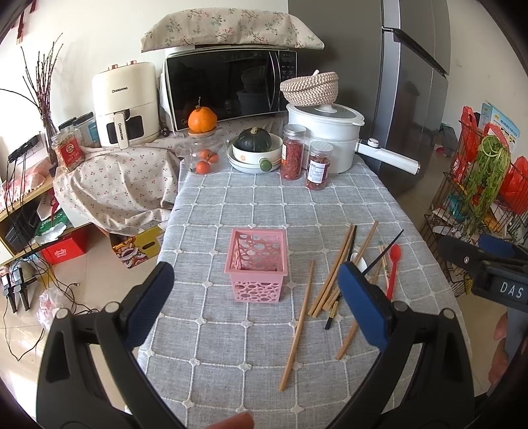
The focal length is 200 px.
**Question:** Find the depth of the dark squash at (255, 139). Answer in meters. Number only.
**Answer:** 0.541

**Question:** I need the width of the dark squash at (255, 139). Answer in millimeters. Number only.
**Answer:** 104

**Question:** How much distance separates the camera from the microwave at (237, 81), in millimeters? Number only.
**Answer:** 556

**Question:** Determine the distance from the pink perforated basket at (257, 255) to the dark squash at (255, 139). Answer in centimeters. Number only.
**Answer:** 34.7

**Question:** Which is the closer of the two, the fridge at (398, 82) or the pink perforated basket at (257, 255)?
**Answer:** pink perforated basket

